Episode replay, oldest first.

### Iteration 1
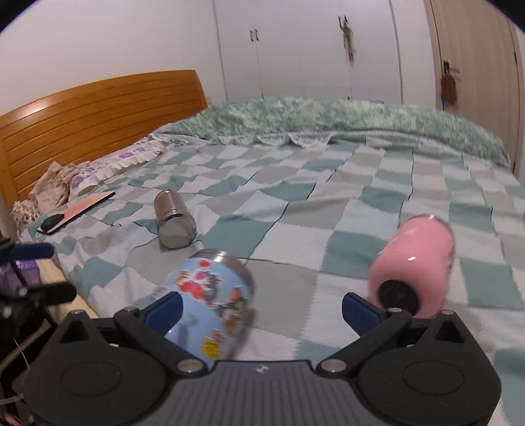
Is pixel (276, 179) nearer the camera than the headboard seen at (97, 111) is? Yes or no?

yes

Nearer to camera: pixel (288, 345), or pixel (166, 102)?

pixel (288, 345)


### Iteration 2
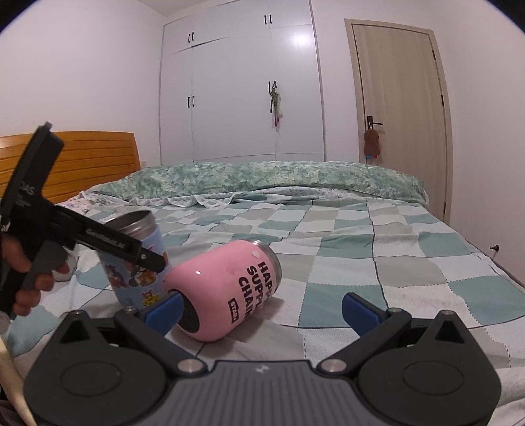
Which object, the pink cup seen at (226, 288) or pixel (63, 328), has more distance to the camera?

the pink cup seen at (226, 288)

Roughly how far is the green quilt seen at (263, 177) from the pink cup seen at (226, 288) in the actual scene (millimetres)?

861 mm

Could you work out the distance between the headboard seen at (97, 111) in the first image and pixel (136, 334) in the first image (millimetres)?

1674 mm

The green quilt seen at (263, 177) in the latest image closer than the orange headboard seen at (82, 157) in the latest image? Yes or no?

yes

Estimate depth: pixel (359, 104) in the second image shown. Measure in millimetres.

1782 mm

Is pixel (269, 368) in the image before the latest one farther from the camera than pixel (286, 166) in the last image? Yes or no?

no

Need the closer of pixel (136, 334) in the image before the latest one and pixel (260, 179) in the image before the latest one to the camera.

pixel (136, 334) in the image before the latest one

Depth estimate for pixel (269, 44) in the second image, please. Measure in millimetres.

1802 mm

